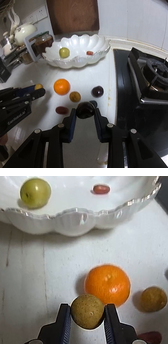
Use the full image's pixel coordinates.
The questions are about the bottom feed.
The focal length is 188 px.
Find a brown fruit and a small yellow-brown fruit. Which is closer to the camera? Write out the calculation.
Brown fruit: at (153, 299), depth ≈ 17.0 cm
Small yellow-brown fruit: at (87, 311), depth ≈ 11.2 cm
Compare the depths: 11.2 < 17.0
Closer: small yellow-brown fruit
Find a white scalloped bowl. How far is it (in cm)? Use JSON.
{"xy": [119, 213], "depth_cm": 19.9}
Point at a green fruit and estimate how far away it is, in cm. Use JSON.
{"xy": [35, 193], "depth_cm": 25.7}
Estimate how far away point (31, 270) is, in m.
0.218
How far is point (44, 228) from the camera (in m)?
0.204
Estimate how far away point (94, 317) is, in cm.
11.2
